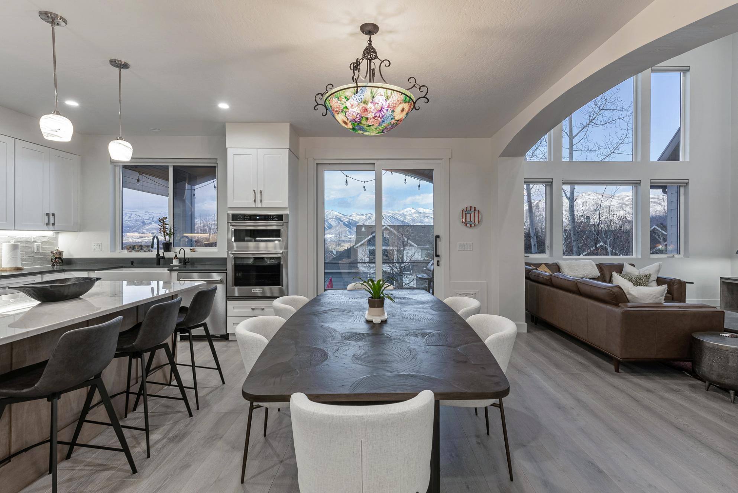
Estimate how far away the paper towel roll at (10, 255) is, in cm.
397.5
